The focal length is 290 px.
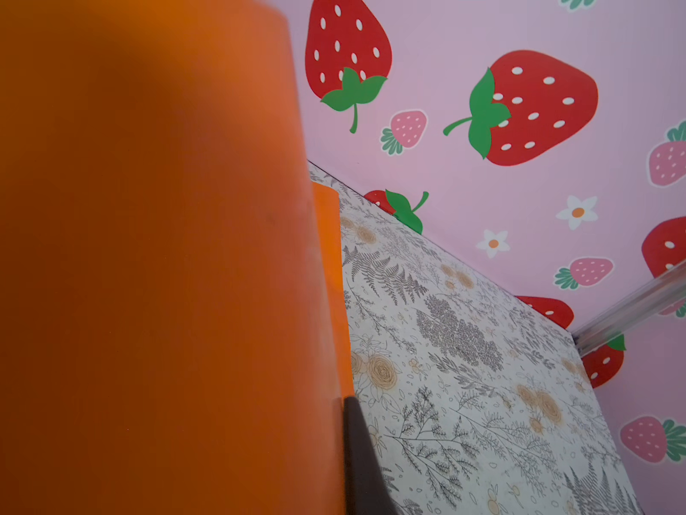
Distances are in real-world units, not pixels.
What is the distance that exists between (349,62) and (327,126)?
0.388 ft

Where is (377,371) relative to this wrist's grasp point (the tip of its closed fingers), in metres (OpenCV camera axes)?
(0.040, 0.075, 0.242)

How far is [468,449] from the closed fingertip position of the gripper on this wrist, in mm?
305

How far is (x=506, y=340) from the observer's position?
0.490m

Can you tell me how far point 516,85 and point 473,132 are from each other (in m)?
0.091

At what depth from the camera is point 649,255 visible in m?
0.538

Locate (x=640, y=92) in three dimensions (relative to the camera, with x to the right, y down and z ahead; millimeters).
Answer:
(458, -237, 437)

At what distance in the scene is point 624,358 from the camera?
0.562m

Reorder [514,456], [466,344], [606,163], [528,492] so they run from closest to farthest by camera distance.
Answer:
[528,492]
[514,456]
[466,344]
[606,163]

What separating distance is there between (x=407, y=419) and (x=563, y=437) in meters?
0.256

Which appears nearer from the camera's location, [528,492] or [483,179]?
[528,492]

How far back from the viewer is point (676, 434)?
0.444 metres

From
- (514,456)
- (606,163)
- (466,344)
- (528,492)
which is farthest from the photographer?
(606,163)

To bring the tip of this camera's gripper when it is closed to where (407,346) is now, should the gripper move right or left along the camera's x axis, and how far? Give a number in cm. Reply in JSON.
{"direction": "right", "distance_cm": 8.6}

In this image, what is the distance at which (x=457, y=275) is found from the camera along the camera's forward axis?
567mm

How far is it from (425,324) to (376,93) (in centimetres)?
41.1

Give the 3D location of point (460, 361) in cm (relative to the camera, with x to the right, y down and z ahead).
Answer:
(16.5, 13.6, 40.8)

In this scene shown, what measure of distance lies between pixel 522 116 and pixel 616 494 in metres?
0.528

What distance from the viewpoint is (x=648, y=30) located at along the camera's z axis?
40.4 cm

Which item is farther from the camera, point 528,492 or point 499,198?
point 499,198

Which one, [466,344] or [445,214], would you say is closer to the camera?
[466,344]

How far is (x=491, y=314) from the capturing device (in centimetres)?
52.6

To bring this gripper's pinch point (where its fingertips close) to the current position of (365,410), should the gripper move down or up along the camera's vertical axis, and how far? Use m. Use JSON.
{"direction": "down", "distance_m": 0.099}

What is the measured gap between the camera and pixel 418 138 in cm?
56.3

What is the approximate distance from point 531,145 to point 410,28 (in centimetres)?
28.6

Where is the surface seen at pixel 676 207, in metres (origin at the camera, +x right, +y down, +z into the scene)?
(0.577, -0.081, 0.494)

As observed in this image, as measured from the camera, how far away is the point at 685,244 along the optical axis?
0.512 meters
